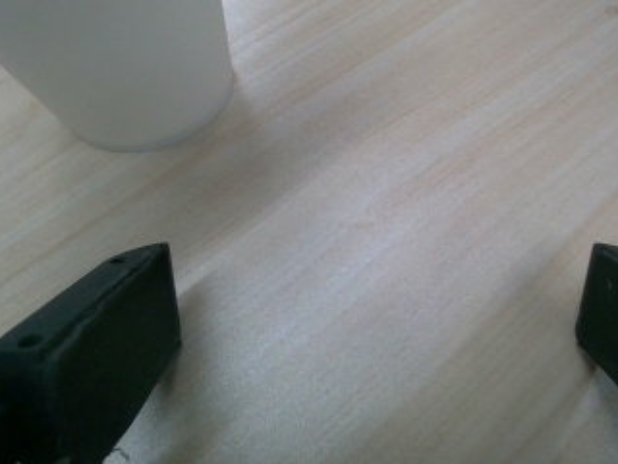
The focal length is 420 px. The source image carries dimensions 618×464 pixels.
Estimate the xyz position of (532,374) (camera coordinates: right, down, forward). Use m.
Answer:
(0.051, 0.033, 0.092)

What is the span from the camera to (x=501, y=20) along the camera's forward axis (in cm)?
14.9

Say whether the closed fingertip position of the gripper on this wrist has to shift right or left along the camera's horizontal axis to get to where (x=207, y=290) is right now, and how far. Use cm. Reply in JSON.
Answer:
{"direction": "left", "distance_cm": 4.3}

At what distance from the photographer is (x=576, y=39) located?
0.141 meters

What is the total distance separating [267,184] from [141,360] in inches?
2.43

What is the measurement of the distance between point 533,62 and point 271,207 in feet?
0.336

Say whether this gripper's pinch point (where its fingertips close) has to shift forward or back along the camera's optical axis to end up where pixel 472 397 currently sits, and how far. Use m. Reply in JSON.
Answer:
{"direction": "back", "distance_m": 0.020}

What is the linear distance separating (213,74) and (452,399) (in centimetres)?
10.8

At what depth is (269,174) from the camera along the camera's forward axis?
0.404ft

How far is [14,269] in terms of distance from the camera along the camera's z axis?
11.3 centimetres

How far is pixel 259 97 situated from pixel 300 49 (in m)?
0.026

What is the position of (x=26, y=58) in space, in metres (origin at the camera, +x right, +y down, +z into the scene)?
(-0.064, -0.039, 0.097)

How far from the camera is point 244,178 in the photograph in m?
0.123

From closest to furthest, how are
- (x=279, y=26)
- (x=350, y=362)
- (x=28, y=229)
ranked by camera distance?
(x=350, y=362)
(x=28, y=229)
(x=279, y=26)

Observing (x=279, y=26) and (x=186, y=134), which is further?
(x=279, y=26)

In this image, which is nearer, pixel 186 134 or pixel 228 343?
pixel 228 343

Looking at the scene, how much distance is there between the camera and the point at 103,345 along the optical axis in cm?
6.5

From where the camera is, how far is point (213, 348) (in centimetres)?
10.1

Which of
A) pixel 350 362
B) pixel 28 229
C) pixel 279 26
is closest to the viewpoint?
pixel 350 362

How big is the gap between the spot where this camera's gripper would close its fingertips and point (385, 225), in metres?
0.009

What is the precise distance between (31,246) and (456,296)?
0.113 meters

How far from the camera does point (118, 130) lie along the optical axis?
4.77 inches

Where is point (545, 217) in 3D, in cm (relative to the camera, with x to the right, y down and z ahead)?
(6.4, -0.4, 11.0)

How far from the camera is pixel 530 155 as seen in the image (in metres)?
0.119

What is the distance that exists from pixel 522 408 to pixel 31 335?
0.308 feet

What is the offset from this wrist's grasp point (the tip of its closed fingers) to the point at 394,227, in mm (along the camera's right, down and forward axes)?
(6, -8, 1)

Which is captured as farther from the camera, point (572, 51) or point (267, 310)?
point (572, 51)
